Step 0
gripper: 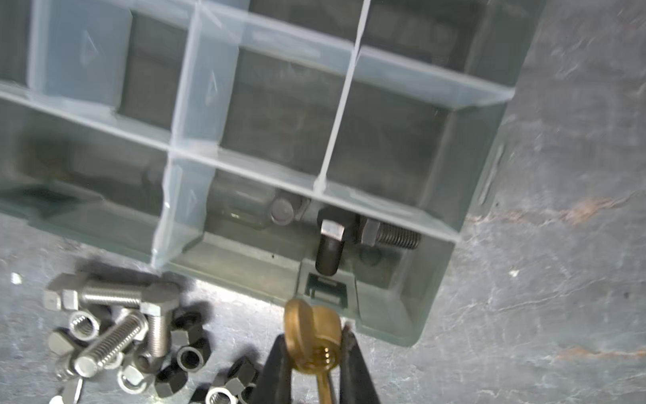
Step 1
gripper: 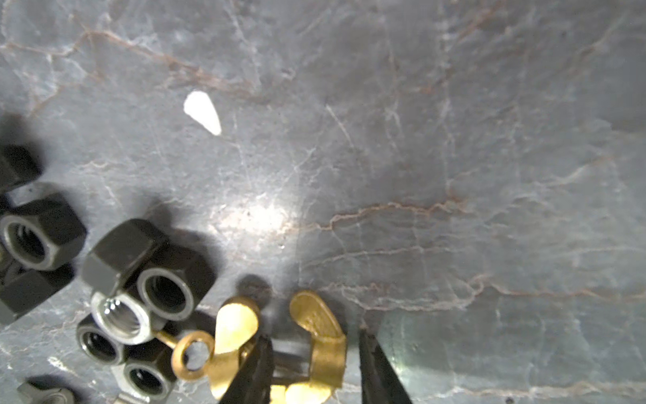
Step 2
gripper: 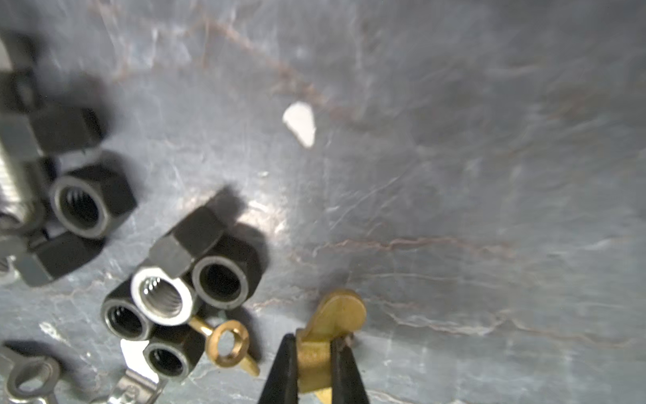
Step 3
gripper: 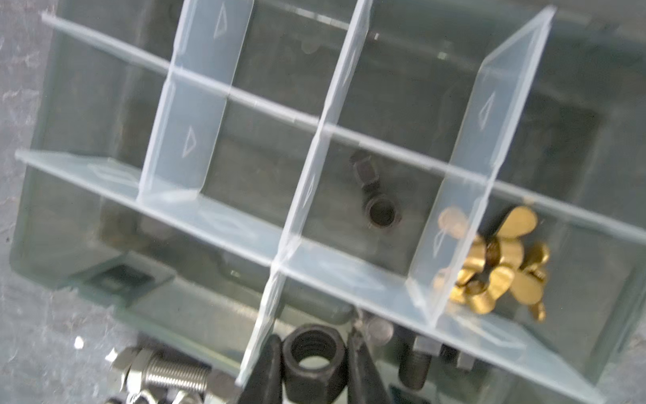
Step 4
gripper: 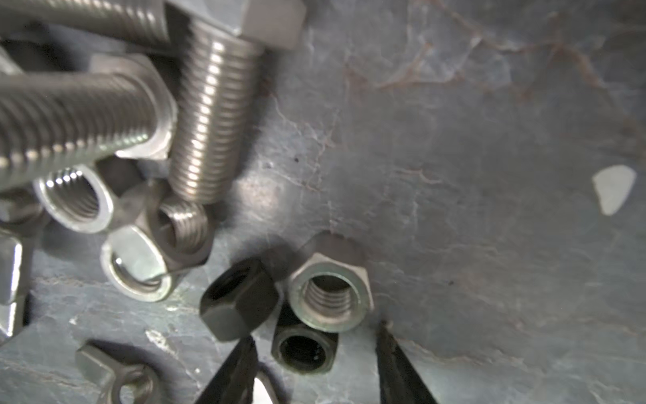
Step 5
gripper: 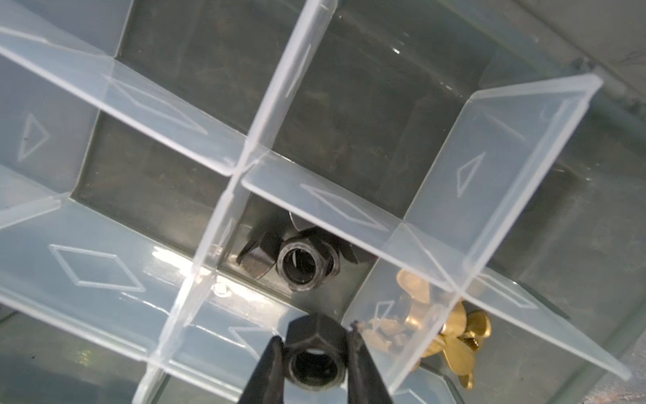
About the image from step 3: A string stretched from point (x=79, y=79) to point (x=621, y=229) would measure 0.271 m.
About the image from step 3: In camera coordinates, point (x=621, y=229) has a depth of 0.110 m.
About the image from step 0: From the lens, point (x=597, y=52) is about 0.171 m away.
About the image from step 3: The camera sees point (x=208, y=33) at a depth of 0.133 m.
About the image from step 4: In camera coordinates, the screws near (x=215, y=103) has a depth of 0.055 m.
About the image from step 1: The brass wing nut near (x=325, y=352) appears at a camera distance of 0.091 m.
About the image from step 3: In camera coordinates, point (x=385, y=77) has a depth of 0.163 m.
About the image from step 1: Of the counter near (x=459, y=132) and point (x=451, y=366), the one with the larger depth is point (x=451, y=366).
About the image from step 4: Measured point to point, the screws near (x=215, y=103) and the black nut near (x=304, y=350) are 0.079 m apart.
